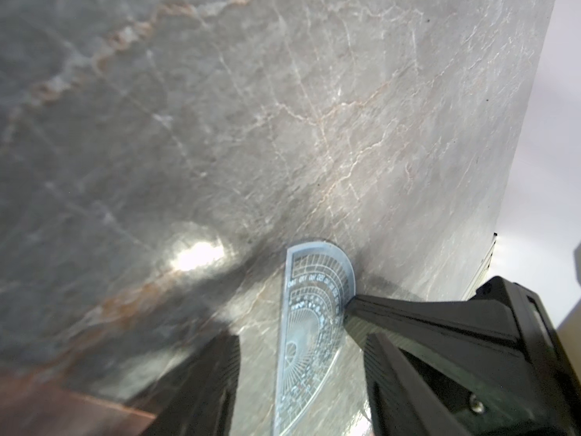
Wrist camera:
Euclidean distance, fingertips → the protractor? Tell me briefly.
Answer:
roughly 4.4 centimeters
